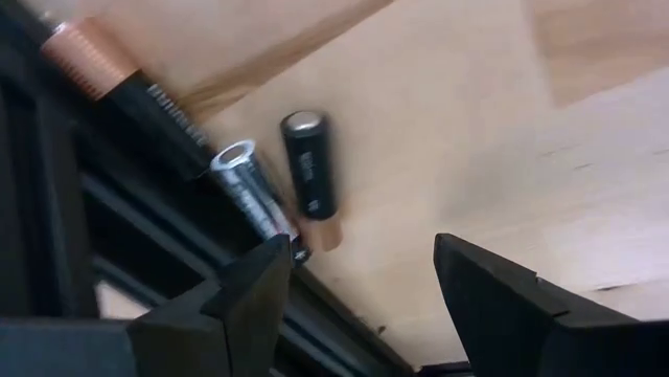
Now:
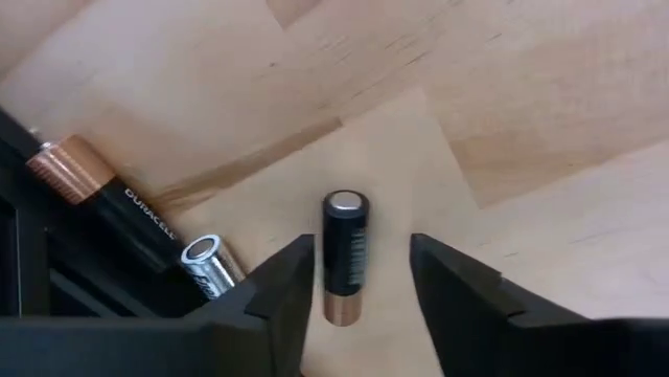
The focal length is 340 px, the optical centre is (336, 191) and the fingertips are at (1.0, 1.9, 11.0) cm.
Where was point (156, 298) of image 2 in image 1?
[188, 206]
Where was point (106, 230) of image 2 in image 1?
[132, 131]
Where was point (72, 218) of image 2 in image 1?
[96, 115]
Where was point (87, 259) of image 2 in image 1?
[118, 161]
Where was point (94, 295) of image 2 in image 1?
[129, 202]
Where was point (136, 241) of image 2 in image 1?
[164, 144]
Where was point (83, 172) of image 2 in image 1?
[102, 61]
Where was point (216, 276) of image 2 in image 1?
[251, 185]
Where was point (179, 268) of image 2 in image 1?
[208, 176]
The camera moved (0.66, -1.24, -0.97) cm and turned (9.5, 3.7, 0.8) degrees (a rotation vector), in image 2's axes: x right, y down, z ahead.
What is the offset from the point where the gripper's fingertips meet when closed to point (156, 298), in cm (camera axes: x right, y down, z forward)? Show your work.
In image 1: (188, 206)
Lens distortion: small
Without the rotation = (188, 206) rotated by (-9.5, -3.7, -0.8) degrees = (158, 267)
Disparity in y = 267 − 298 = -31 px
Pixels from centre = 267 − 191 = 76 px
Depth = (focal length × move down − pixels from centre × move ahead) ÷ disparity = (340 × (-1.24) − 76 × (-0.97)) ÷ (-31) = (-421.6 − (-73.72)) ÷ (-31) = -347.88 ÷ (-31) = 11.2 cm
Right of the camera = (x − centre x) × depth ÷ focal length = (156 − 336) × 11.2 ÷ 340 = -5.9 cm
Down from the camera = (y − centre y) × depth ÷ focal length = (298 − 191) × 11.2 ÷ 340 = 3.5 cm
Offset = (right, down, depth) − fingertips = (-5.9, 3.5, 11.2) − (1.0, 1.9, 11.0) = (-6.9, 1.6, 0.2) cm
If I closed now, would that point be between the fingertips? no
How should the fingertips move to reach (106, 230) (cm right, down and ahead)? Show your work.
In image 1: (132, 131)
Lens distortion: small
Without the rotation = (132, 131) rotated by (-9.5, -3.7, -0.8) degrees = (104, 190)
Disparity in y = 190 − 230 = -40 px
Pixels from centre = 190 − 191 = -1 px
Depth = (focal length × move down − pixels from centre × move ahead) ÷ disparity = (340 × (-1.24) − (-1) × (-0.97)) ÷ (-40) = (-421.6 − 0.97) ÷ (-40) = -422.57 ÷ (-40) = 10.6 cm
Right of the camera = (x − centre x) × depth ÷ focal length = (106 − 336) × 10.6 ÷ 340 = -7.2 cm
Down from the camera = (y − centre y) × depth ÷ focal length = (230 − 191) × 10.6 ÷ 340 = 1.2 cm
Offset = (right, down, depth) − fingertips = (-7.2, 1.2, 10.6) − (1.0, 1.9, 11.0) = (-8.2, -0.7, -0.4) cm
If I closed now, would that point be between the fingertips? no
